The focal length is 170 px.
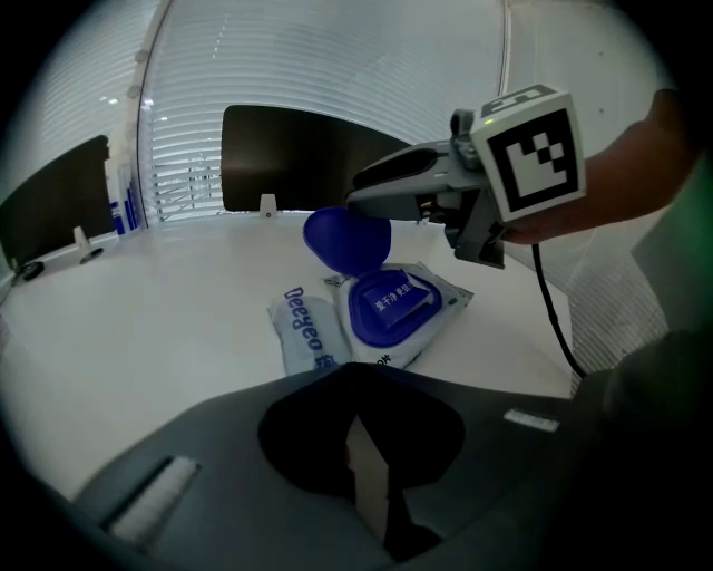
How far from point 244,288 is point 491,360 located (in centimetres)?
28.0

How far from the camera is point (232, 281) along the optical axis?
16.2 cm

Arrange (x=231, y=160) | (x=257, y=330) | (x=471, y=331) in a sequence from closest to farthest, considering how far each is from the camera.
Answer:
(x=257, y=330)
(x=471, y=331)
(x=231, y=160)

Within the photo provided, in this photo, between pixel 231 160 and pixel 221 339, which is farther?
pixel 231 160

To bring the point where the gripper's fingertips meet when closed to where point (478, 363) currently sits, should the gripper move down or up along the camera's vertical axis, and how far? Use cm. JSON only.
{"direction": "down", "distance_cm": 3.0}

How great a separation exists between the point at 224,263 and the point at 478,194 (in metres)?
0.273

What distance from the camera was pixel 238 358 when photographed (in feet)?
0.326

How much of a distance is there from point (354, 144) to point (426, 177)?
1.205 ft

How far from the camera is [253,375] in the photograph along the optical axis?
9.4 centimetres

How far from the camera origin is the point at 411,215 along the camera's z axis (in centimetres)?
13.5

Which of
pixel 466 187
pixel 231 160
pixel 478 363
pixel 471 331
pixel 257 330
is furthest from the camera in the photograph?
pixel 231 160

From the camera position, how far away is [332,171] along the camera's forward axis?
0.375 meters

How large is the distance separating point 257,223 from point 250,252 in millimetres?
148

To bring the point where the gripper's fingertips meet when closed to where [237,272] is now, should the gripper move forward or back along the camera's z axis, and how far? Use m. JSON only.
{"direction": "forward", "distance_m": 0.066}

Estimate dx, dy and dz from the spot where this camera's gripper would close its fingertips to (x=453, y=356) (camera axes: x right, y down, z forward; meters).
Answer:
(0.090, 0.020, 0.038)

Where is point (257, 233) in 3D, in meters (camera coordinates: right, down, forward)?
(-0.182, -0.092, 0.277)

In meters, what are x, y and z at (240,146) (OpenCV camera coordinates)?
(-0.245, -0.288, 0.252)

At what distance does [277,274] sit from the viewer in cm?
18.8

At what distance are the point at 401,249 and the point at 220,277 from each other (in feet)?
1.050

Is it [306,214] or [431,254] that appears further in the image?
[306,214]

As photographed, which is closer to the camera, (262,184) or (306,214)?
(262,184)

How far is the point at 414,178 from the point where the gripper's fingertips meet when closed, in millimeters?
141

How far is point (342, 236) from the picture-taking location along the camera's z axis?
0.167 m

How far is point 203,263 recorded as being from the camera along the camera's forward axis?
6.89 inches

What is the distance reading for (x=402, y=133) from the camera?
394 millimetres

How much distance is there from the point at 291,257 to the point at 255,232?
127mm

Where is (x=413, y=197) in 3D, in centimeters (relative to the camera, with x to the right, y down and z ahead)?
(4.4, -6.7, 11.9)
